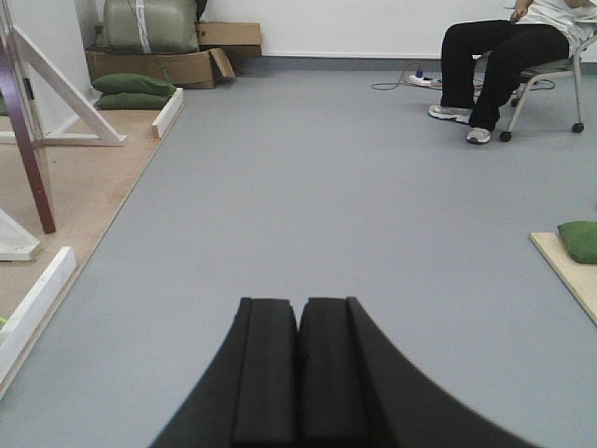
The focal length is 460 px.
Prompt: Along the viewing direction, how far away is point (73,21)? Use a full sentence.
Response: Looking through the camera, point (73,21) is about 266 cm away.

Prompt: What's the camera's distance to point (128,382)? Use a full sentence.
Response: The range from the camera to point (128,382) is 117 cm.

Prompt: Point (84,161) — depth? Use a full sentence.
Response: The distance from the camera to point (84,161) comes out to 223 cm.

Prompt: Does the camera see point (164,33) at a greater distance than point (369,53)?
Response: no

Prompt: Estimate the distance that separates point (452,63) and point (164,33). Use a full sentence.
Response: As the crow flies, point (452,63) to point (164,33) is 186 cm.

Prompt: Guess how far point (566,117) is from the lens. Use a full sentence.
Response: Point (566,117) has a depth from the camera of 296 cm.

